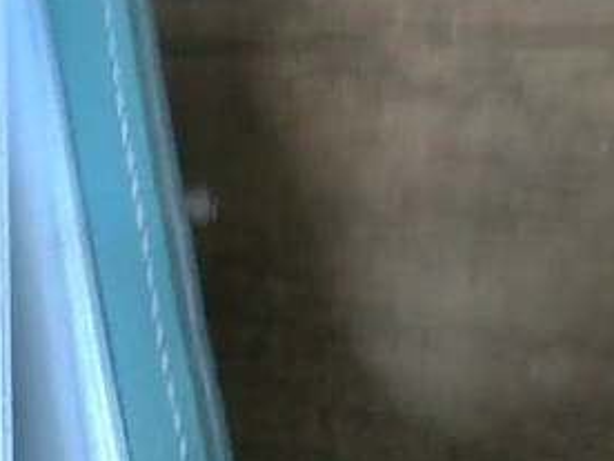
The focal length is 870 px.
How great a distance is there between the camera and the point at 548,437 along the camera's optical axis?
0.299 feet

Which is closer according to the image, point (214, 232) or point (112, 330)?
point (112, 330)

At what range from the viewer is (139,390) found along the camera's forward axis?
8.6 centimetres

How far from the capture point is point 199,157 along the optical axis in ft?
0.365

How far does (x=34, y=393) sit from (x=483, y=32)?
0.202 feet

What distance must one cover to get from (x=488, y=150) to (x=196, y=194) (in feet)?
0.117

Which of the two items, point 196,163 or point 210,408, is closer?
point 210,408

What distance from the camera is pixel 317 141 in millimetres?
105

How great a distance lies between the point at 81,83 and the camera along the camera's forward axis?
90mm

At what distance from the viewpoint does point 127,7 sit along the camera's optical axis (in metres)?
0.090

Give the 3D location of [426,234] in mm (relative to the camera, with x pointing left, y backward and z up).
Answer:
(-13, -99, -1)

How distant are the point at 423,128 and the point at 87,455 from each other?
51 millimetres

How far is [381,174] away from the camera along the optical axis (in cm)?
10.1

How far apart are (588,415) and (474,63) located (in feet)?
0.126

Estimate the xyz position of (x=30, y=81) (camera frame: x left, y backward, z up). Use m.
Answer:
(0.030, -0.092, 0.016)

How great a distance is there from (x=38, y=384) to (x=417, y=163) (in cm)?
4.8

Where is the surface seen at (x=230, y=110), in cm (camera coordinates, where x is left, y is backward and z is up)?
(1.0, -11.0, 1.5)

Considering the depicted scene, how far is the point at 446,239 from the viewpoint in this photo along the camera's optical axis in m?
0.098

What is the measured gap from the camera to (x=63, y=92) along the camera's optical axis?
91 millimetres

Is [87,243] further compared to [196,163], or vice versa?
[196,163]
